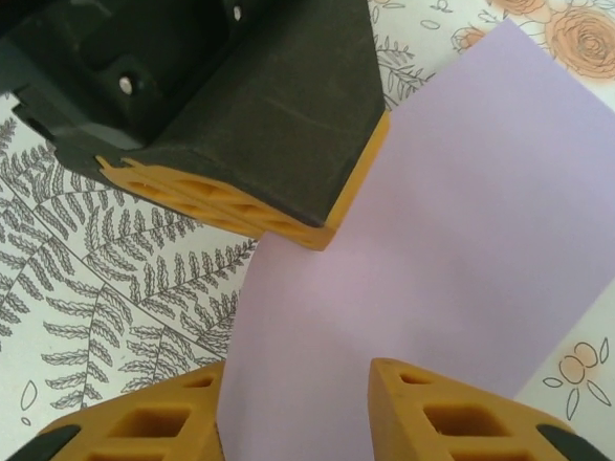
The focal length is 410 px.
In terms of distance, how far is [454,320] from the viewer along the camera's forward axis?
141 mm

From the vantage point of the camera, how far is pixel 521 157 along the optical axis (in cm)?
16.6

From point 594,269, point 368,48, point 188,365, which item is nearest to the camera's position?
point 368,48

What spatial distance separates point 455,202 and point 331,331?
0.07m

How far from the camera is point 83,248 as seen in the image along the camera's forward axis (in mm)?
139

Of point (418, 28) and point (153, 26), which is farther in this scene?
point (418, 28)

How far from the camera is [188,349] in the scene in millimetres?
133

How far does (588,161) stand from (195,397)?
6.98 inches

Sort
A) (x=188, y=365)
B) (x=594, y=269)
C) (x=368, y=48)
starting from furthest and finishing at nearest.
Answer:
1. (x=594, y=269)
2. (x=188, y=365)
3. (x=368, y=48)

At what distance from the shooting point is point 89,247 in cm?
13.9

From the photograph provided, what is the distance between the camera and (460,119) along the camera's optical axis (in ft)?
0.55

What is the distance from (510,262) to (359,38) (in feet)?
0.34

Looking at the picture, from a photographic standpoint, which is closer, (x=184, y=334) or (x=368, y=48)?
(x=368, y=48)

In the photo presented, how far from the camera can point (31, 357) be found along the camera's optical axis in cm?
12.8

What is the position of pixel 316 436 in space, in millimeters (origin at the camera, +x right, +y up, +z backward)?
(3, -62, -124)

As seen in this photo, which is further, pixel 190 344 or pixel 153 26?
pixel 190 344

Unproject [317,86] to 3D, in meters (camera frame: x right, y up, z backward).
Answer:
(0.002, 0.027, -0.076)

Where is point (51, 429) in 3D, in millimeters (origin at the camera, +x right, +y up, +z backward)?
(-40, -31, -64)

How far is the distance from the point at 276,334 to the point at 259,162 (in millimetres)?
77

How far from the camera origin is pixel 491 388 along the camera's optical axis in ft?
0.45

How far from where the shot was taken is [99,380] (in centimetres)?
12.8

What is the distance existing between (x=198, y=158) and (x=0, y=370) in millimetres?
116

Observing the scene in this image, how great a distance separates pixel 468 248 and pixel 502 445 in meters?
0.10
